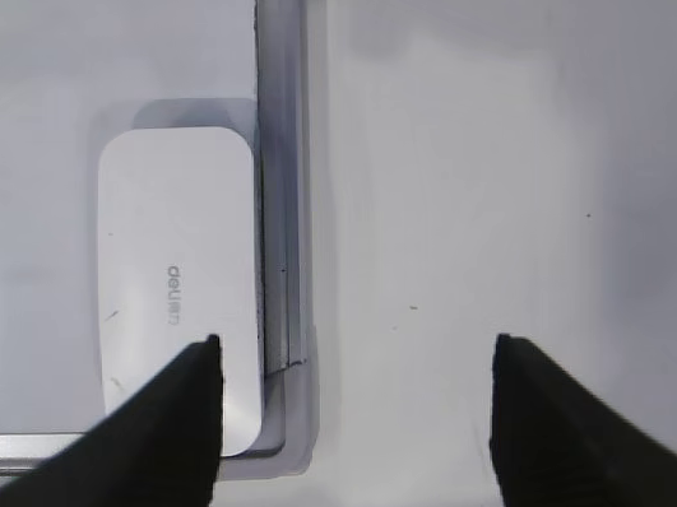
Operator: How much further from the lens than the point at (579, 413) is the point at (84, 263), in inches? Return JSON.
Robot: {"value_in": 7.5}
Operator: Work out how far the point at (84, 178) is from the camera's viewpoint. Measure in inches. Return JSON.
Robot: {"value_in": 11.0}
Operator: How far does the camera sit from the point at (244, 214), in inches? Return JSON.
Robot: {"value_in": 9.6}
